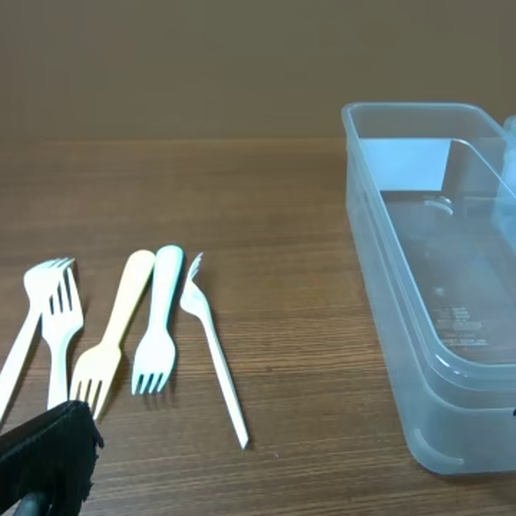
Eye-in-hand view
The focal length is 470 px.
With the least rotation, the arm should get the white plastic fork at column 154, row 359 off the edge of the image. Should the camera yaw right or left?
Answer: Right.
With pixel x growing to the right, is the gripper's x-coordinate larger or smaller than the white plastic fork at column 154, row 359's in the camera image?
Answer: Larger.
